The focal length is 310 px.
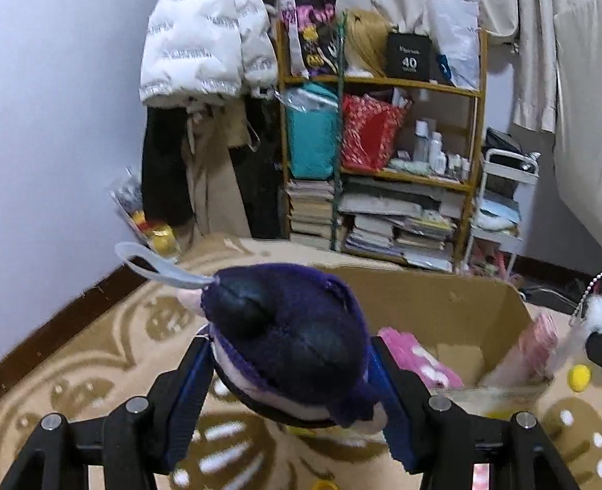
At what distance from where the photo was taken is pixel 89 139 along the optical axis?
923mm

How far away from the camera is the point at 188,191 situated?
1097 millimetres

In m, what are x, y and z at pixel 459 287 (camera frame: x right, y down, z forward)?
(0.180, 0.045, 0.316)

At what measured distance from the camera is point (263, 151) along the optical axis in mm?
1210

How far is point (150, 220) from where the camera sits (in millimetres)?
1082

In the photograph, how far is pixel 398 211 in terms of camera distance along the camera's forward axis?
1095mm

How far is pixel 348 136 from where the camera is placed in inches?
39.72

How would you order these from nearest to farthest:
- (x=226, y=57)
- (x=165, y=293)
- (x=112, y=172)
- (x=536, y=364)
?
(x=536, y=364), (x=165, y=293), (x=226, y=57), (x=112, y=172)

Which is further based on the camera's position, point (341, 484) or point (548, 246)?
point (548, 246)

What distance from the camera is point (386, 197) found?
1.13 metres

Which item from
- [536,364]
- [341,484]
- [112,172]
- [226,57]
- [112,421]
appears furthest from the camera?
[112,172]

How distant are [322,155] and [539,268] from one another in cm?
114.4

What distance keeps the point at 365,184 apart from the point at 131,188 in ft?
2.93

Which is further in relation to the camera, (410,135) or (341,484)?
(410,135)

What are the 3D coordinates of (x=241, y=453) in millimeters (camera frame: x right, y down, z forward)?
(-56, 202, 250)

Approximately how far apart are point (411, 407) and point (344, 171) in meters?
1.04

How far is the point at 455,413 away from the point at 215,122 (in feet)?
3.69

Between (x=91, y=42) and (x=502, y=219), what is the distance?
1.64m

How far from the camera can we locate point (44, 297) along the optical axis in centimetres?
85.2

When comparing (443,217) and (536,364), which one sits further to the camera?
(443,217)

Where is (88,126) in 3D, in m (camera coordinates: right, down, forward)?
(-0.786, -0.460, 0.907)

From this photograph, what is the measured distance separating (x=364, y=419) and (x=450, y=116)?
4.225 feet

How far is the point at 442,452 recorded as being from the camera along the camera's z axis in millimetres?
54
